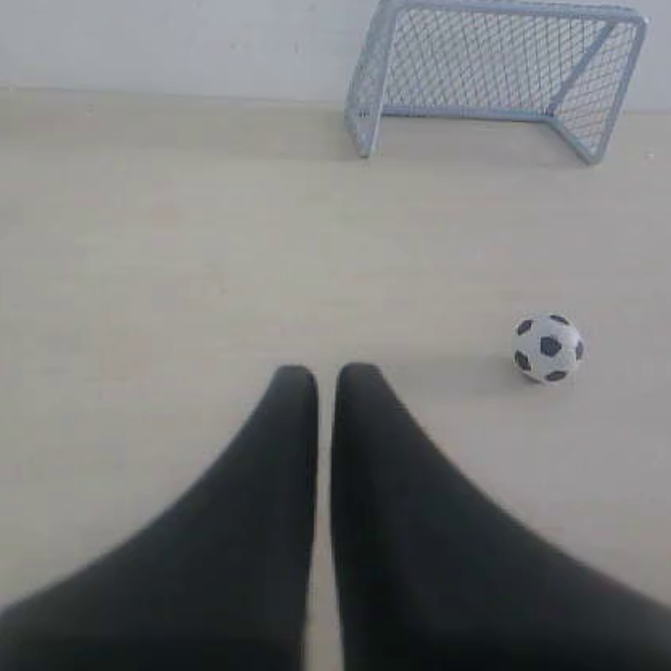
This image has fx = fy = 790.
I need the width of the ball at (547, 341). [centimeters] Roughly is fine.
About 3 centimeters

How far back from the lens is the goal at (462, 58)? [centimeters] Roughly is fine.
About 67 centimeters

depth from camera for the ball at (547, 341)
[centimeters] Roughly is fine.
About 40 centimeters

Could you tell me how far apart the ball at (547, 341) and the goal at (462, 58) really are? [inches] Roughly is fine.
About 14 inches

